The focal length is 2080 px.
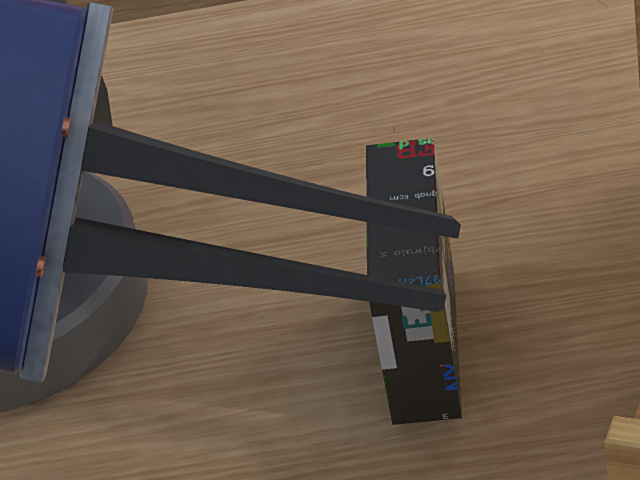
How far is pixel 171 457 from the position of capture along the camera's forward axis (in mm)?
842

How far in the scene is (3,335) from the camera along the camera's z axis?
498 millimetres

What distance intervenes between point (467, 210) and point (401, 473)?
15.6 cm

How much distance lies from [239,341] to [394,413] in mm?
89

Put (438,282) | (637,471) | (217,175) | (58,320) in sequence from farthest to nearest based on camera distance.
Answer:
(58,320) → (438,282) → (637,471) → (217,175)

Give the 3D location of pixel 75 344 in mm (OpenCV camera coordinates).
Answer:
(-102, 44, 868)

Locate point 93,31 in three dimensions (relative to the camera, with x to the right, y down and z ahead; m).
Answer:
(-0.055, -0.051, 0.506)

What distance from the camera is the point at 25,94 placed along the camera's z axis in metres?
0.491

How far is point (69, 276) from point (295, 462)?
0.432 feet

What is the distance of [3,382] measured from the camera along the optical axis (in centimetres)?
86.2

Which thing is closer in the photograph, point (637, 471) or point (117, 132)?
point (117, 132)

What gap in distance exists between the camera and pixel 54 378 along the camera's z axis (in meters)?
0.871

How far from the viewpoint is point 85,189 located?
92.5 cm

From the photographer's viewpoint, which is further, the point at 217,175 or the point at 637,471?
the point at 637,471

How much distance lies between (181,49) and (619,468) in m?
0.450

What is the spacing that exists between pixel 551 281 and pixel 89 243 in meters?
0.411

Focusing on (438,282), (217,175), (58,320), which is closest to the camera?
(217,175)

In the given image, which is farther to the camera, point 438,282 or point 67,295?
point 67,295

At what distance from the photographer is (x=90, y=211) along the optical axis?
0.912m

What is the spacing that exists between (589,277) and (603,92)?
0.127 m

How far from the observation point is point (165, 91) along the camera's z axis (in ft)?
3.379

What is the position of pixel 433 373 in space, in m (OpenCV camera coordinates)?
(0.044, 0.052, 0.816)

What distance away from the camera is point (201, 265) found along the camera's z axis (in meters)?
0.510
